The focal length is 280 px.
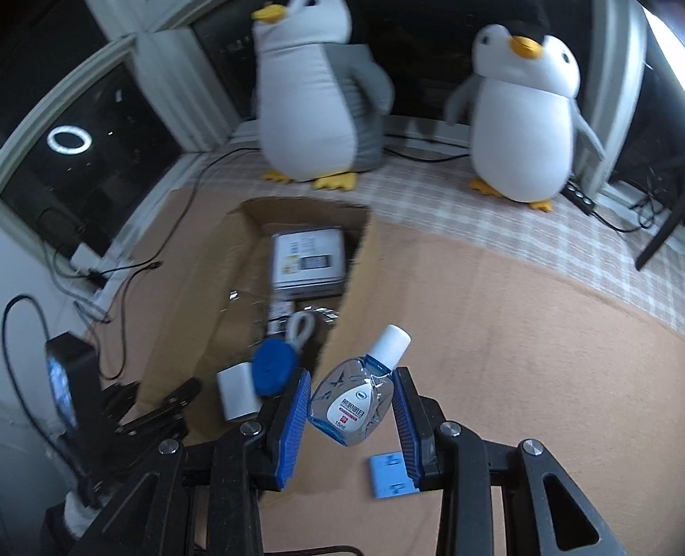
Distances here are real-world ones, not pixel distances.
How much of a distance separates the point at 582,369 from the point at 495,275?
127mm

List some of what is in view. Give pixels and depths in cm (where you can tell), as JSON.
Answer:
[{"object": "blue card", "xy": [391, 481], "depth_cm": 17.1}, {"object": "small clear eye-drop bottle", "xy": [353, 404]}]

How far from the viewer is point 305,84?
262 millimetres

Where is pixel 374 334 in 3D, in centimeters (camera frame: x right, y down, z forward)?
(2.9, 5.0, 24.6)

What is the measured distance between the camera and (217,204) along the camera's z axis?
1.386 ft

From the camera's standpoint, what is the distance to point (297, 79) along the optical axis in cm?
25.8

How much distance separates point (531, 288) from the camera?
0.23 m

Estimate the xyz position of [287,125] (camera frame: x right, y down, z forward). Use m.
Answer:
(-0.068, -0.189, 0.305)

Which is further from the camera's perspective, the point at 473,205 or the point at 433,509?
the point at 473,205

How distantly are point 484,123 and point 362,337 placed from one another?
0.25 metres

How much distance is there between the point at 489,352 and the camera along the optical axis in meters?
0.21

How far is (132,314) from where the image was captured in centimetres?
35.6

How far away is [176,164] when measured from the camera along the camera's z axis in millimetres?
534

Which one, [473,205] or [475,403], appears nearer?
[475,403]

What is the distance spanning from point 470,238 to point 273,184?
11.60 inches

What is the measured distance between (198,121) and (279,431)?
65.0cm

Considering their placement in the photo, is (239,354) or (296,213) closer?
(239,354)

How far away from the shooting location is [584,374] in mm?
170
